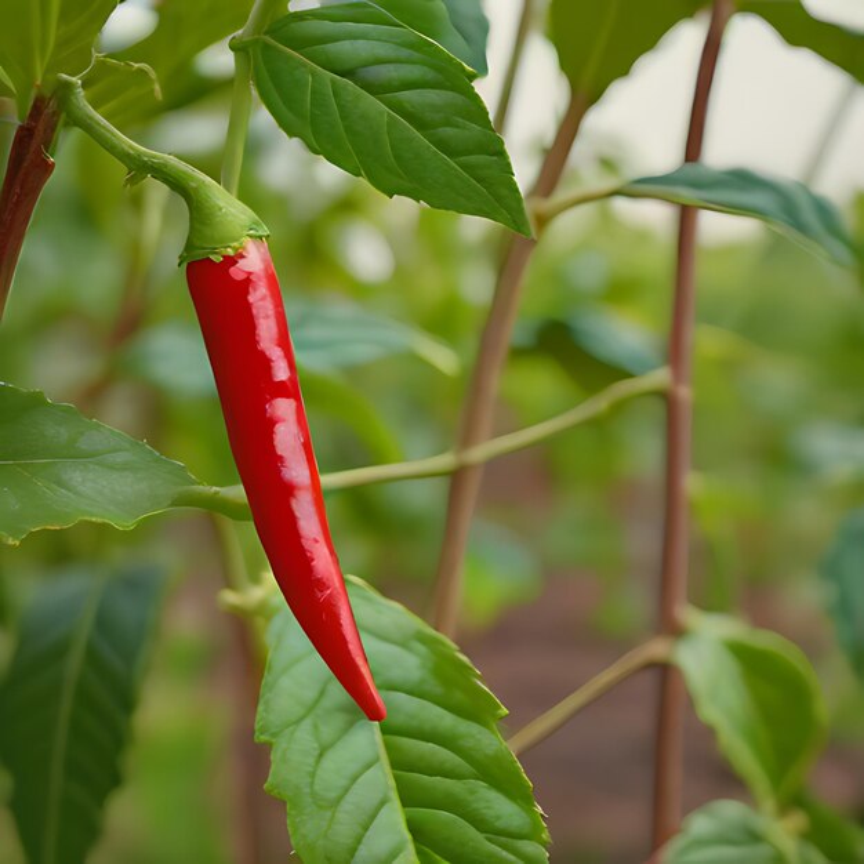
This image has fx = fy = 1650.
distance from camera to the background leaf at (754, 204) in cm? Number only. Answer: 36.1
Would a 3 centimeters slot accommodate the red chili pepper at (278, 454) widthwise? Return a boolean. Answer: true
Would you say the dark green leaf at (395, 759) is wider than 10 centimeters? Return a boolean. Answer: false
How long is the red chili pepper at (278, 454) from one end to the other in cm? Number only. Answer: 8.5
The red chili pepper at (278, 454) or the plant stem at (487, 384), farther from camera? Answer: plant stem
